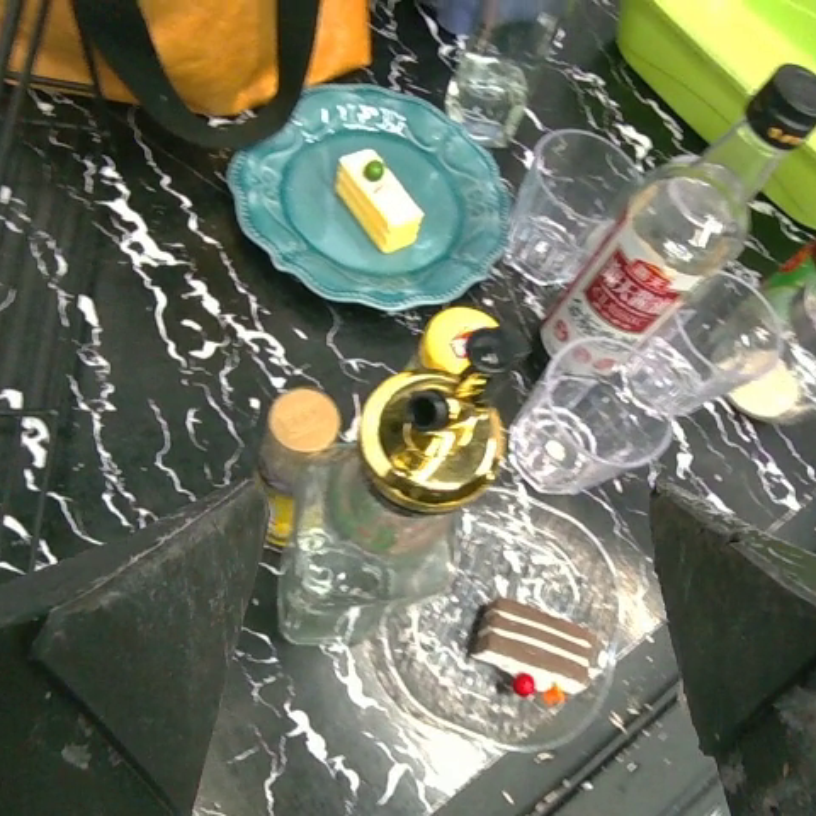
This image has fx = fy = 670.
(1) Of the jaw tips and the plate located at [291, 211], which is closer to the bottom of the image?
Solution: The jaw tips are closer to the bottom edge than the plate located at [291, 211].
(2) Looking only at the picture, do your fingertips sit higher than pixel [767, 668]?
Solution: Yes.
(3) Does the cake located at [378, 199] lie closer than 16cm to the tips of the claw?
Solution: No
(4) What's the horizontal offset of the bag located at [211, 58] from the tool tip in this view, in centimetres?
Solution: It's 16.7cm to the left.
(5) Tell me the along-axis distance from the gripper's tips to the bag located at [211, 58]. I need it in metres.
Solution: Roughly 0.379m ahead of the tips.
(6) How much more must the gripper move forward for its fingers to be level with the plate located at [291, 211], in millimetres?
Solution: Approximately 337mm.
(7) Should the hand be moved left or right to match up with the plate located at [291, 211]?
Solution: It's left for the plate located at [291, 211].
